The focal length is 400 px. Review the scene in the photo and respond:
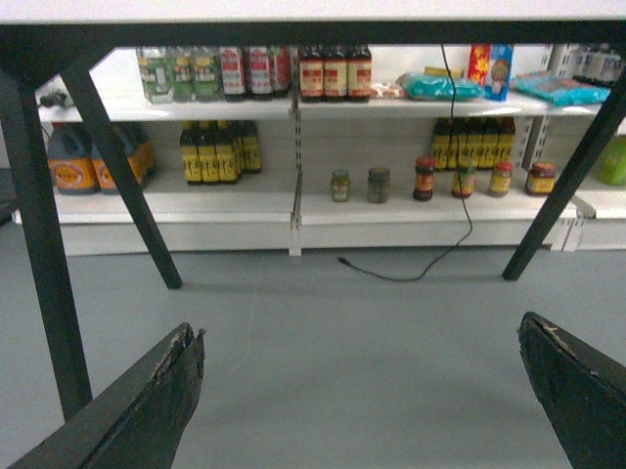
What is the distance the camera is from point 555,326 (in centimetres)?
9.0

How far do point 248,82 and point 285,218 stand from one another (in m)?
0.440

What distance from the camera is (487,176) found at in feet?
4.996

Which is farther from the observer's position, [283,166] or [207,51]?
[283,166]

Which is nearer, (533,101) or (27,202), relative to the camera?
(27,202)

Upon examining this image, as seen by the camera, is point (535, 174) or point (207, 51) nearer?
point (207, 51)

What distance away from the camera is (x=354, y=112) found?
1.152m

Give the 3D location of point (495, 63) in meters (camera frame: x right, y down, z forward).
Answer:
(0.529, -0.526, 1.162)

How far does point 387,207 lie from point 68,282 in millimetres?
938

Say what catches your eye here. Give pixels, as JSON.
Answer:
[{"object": "checkout", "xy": [314, 9]}, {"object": "grey floor", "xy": [333, 353]}]

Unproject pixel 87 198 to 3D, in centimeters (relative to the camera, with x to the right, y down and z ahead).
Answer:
(-79.4, -14.4, 136.0)

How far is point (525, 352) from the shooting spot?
0.327 feet

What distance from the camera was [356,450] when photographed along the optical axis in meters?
0.764

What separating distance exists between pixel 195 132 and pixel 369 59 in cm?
64.0

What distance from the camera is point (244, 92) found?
1224 millimetres

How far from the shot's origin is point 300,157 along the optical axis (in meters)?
1.582

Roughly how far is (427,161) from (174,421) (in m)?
1.291

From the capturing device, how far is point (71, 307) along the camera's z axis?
63.8 cm
